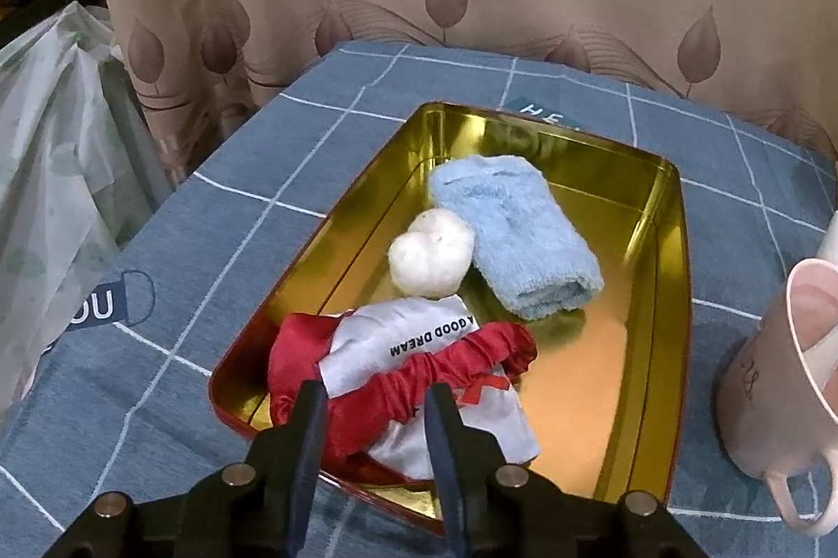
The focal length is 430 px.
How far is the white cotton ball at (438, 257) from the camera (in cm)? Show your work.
Real size ≈ 3.8 cm
Edges: (398, 237), (466, 272)
Size in pixels = √((466 − 398)² + (272 − 237)²) = 76 px
Depth = focal length × real size / size in pixels = 430 × 3.8 / 76 = 21.5 cm
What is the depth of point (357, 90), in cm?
38.2
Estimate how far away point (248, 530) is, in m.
0.066
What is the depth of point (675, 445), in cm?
11.8
